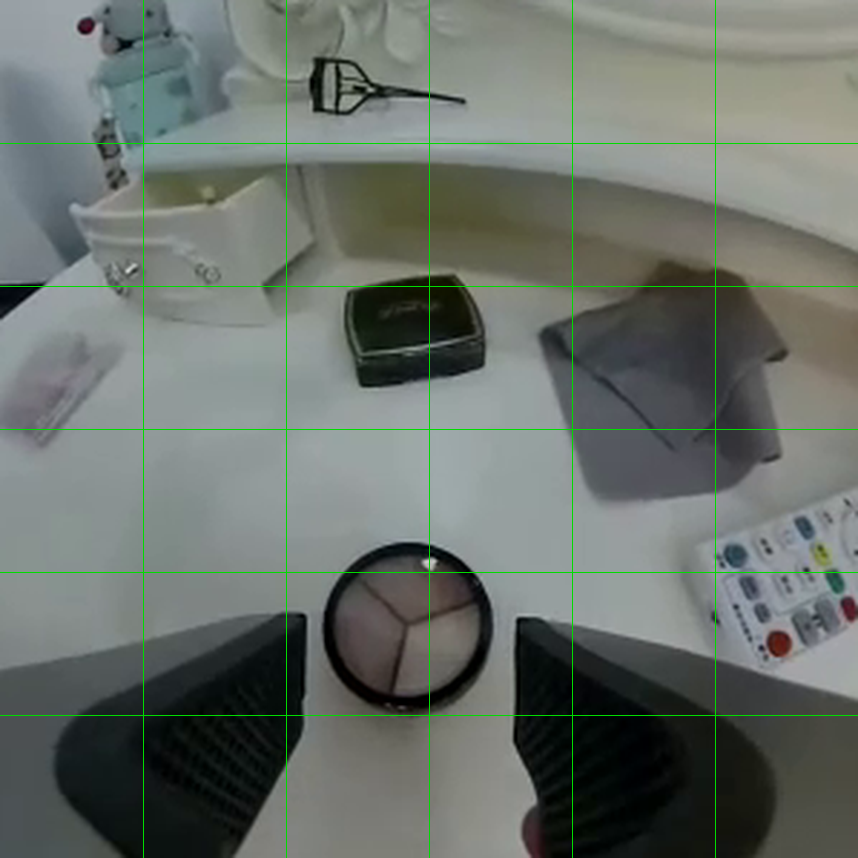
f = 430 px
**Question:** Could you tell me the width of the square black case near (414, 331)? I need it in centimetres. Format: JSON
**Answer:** {"estimate_cm": 6.4}

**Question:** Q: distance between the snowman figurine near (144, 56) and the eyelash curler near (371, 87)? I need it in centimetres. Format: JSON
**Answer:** {"estimate_cm": 22.1}

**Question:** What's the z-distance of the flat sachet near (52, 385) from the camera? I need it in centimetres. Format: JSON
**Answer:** {"estimate_cm": 22.4}

